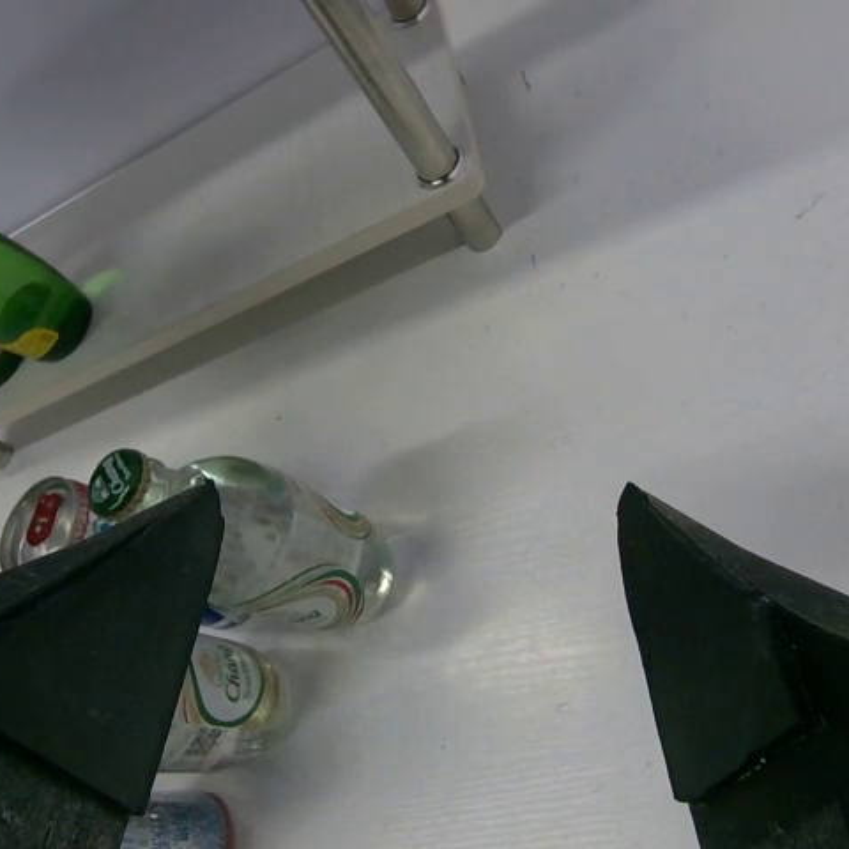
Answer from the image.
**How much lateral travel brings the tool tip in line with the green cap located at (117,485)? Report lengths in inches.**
left 4.4

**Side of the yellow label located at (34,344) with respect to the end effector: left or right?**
left

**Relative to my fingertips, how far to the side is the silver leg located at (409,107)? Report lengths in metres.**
left 0.013

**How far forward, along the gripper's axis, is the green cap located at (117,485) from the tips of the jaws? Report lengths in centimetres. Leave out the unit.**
6.1

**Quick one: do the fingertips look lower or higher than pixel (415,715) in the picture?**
higher

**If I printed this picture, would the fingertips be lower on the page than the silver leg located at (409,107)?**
yes

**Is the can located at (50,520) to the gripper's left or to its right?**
left

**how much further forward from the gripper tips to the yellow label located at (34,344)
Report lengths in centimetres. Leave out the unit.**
26.0

